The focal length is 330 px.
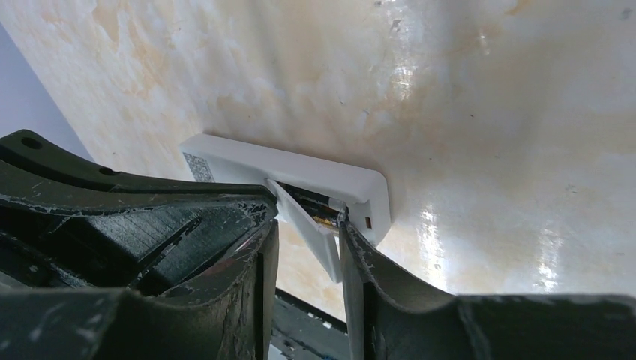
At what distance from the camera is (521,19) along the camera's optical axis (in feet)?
0.28

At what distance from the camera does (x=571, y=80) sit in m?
0.08

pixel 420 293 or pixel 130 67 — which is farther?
pixel 130 67

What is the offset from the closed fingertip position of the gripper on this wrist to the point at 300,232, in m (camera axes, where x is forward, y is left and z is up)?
(0.007, 0.005, -0.003)

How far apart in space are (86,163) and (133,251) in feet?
0.16

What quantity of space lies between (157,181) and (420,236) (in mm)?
129

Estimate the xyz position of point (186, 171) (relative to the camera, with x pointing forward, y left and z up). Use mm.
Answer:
(289, 118, 10)

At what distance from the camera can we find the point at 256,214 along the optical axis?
159 millimetres

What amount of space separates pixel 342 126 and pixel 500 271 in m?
0.09

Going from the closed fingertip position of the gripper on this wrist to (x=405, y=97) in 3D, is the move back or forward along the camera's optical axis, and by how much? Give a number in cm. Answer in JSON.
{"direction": "back", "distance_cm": 3.2}

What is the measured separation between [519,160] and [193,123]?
0.20 meters

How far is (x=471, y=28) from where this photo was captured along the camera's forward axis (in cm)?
9.2

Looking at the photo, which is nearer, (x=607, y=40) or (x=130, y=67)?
(x=607, y=40)

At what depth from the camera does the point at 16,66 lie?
1.526ft

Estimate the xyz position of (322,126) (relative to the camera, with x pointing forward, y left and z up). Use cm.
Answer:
(15.1, -0.2, 2.6)

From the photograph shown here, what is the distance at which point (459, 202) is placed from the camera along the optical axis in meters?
0.13

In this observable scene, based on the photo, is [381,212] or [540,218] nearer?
[540,218]

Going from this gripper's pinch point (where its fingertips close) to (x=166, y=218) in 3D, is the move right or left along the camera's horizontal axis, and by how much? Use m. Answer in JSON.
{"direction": "left", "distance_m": 0.065}

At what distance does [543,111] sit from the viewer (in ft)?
0.30

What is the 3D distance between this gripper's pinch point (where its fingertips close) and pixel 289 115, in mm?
56

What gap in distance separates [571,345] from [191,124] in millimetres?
240

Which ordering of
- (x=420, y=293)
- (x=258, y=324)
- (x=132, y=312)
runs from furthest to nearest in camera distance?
(x=258, y=324), (x=420, y=293), (x=132, y=312)

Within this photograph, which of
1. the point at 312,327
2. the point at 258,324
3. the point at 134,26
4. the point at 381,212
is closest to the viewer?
the point at 258,324

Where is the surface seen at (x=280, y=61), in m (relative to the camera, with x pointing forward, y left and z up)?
(0.145, 0.017, 0.054)

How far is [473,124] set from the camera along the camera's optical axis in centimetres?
10.7

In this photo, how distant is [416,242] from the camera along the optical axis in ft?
0.50

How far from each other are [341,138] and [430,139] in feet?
0.14
